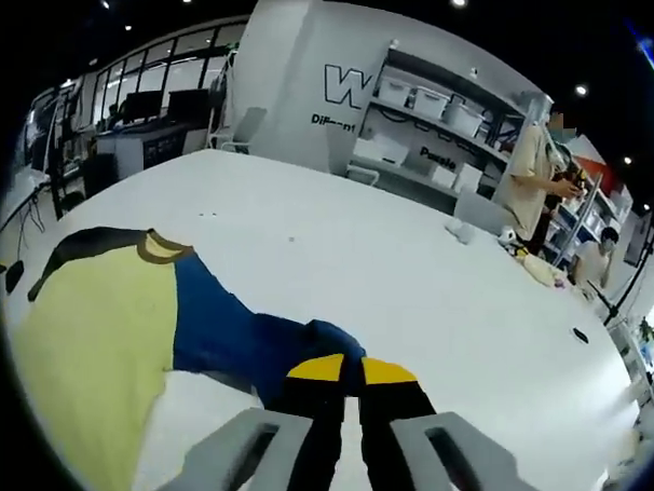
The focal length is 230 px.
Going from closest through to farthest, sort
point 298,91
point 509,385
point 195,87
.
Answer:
point 509,385
point 298,91
point 195,87

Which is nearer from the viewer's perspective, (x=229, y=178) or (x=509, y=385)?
(x=509, y=385)

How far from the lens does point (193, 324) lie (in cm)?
24.7

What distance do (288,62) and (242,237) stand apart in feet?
7.789

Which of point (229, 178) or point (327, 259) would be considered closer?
point (327, 259)

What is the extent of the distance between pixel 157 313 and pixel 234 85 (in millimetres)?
2578

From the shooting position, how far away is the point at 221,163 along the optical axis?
816mm

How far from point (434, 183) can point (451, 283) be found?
1.671 m

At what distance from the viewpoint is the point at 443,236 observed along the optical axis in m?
0.693

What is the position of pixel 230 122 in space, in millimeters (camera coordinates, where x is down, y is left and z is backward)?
(-1346, 1082, -2078)

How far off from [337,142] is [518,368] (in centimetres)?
188.7

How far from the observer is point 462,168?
180.6 cm

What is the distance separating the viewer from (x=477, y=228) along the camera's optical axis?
96.1 centimetres

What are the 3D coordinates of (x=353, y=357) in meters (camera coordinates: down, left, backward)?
(0.060, -0.013, -0.111)

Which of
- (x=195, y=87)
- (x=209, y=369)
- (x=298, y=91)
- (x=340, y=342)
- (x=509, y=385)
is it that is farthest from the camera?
(x=195, y=87)

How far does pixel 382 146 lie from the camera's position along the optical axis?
185.5 centimetres

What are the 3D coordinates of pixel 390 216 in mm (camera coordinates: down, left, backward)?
(-95, -204, -716)

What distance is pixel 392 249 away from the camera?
1.755ft

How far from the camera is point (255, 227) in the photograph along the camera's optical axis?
47.9 cm

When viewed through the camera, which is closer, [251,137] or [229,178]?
[229,178]

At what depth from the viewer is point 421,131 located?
7.041ft

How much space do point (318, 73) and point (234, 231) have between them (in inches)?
96.22

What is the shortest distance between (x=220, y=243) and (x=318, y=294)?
0.214 m
